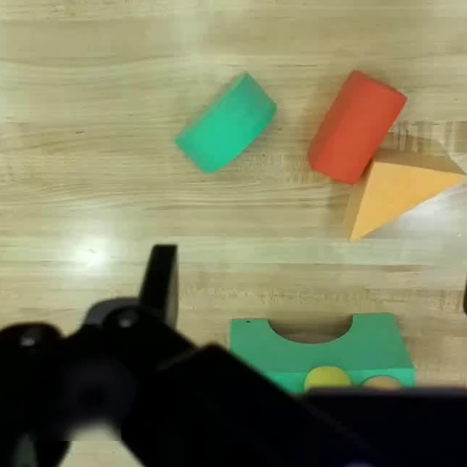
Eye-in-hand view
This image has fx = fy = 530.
Query: Quick one: tapping the green half-round block located at (234, 121) to move it nearer the red block located at (368, 103). left or right side, as seen in the image?
Result: left
Query: If you kept only the pixel columns with index above width / 2, would the red block located at (368, 103) still be visible?
Result: yes
